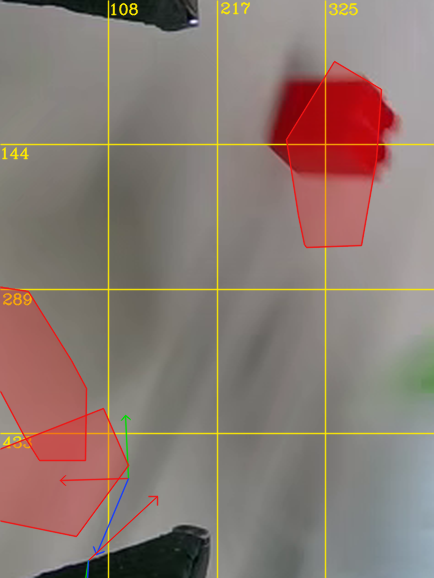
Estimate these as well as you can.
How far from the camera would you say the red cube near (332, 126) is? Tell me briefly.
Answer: I'd estimate 266 mm.
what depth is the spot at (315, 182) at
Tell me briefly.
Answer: That's 313 mm.
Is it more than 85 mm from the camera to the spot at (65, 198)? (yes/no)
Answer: Yes.
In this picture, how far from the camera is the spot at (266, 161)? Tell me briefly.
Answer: About 281 mm.
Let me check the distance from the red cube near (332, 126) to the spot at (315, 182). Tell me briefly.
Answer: That's roughly 49 mm.
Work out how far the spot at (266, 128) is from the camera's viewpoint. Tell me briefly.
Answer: Around 278 mm.
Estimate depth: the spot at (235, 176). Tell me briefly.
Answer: It's 267 mm away.
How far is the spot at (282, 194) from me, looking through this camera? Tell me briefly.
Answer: Roughly 294 mm from the viewpoint.
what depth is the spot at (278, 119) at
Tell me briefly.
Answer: Somewhere near 281 mm.
